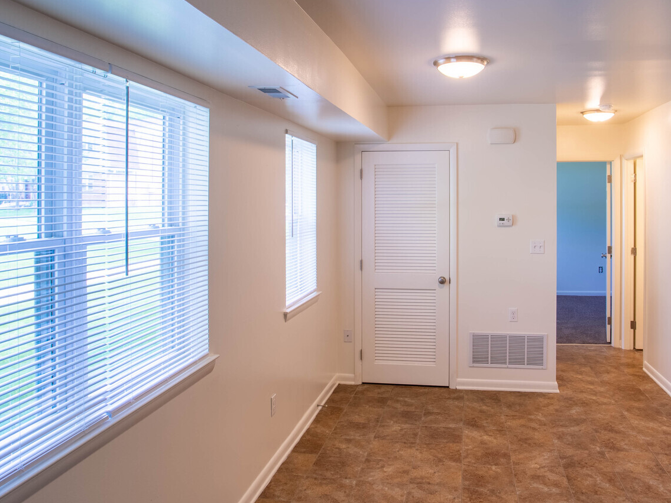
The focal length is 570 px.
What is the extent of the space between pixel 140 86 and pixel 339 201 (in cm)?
303

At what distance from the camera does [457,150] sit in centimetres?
476

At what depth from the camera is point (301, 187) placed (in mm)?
4042

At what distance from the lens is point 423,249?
4.91 m

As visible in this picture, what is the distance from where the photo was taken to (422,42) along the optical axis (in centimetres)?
280

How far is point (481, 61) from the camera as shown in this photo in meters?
3.10

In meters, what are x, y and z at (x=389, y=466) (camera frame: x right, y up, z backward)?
(0.34, -1.29, -3.53)

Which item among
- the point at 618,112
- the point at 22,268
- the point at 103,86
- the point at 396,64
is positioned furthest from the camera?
the point at 618,112

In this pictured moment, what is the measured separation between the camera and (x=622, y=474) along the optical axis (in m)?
3.30

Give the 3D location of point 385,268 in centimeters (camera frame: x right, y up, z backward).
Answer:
(45, -14, -499)

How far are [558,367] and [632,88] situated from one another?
277 cm

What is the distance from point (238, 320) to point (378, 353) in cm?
237

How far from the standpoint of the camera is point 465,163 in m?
4.76

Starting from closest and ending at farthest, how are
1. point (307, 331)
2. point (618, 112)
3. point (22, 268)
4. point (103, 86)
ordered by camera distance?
1. point (22, 268)
2. point (103, 86)
3. point (307, 331)
4. point (618, 112)

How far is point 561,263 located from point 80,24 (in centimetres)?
936

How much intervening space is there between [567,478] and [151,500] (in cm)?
232

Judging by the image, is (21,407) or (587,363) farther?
(587,363)

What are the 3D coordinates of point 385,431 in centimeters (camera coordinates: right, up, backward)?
(36, -125, -405)

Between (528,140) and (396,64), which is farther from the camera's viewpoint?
(528,140)

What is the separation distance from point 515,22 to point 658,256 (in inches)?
128

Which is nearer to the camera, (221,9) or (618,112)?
(221,9)

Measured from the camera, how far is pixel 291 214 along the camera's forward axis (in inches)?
151

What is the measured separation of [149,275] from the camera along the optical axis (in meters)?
2.20
